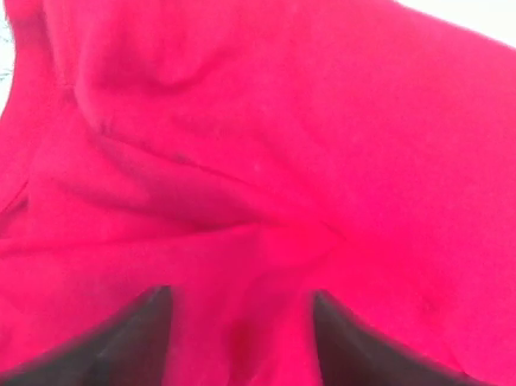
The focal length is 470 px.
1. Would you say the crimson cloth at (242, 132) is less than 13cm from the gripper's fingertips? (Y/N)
Y
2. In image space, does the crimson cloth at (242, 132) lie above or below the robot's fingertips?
above
